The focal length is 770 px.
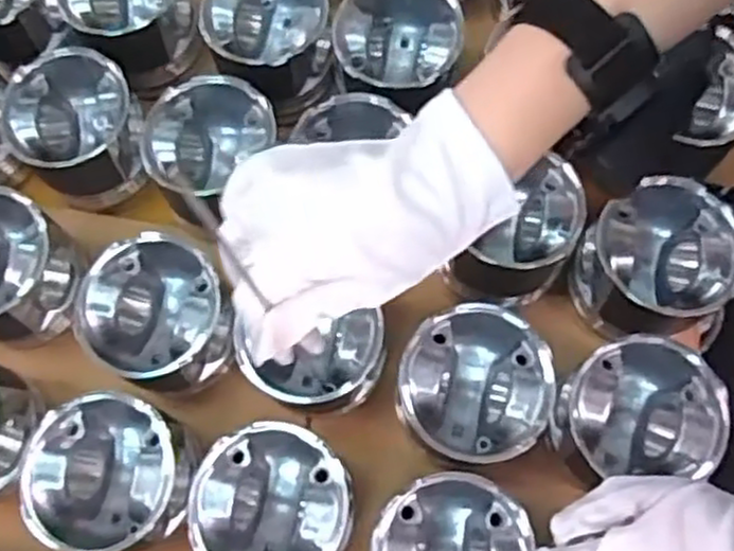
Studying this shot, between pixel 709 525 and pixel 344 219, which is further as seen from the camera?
pixel 709 525

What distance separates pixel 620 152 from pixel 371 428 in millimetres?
268

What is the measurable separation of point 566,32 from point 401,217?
10.7cm

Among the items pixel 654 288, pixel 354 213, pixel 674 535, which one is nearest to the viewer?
pixel 354 213

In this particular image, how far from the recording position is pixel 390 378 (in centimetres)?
54.8

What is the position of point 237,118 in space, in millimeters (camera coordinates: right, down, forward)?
(-97, -118, 578)

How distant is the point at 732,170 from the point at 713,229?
116mm

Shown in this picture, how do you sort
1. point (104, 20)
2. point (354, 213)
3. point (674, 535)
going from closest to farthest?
point (354, 213) → point (674, 535) → point (104, 20)

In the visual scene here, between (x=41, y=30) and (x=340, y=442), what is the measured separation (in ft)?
1.282

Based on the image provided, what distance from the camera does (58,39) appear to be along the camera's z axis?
0.602 m

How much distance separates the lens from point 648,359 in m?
0.488

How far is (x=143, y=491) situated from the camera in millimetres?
456

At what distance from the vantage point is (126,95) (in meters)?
0.549

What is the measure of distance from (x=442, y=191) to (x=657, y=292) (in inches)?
10.34

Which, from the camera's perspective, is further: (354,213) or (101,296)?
(101,296)

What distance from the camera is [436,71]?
21.21 inches

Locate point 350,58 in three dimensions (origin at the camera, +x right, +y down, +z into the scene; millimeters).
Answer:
(-12, -153, 546)

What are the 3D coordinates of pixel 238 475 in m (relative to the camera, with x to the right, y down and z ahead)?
(-0.077, 0.120, 0.462)

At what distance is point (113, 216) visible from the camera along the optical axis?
1.945 feet

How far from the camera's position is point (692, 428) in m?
0.467

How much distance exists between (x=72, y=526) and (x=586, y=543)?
1.009 ft

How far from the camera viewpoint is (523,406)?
46.2cm

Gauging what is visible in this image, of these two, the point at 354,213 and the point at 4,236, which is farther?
the point at 4,236
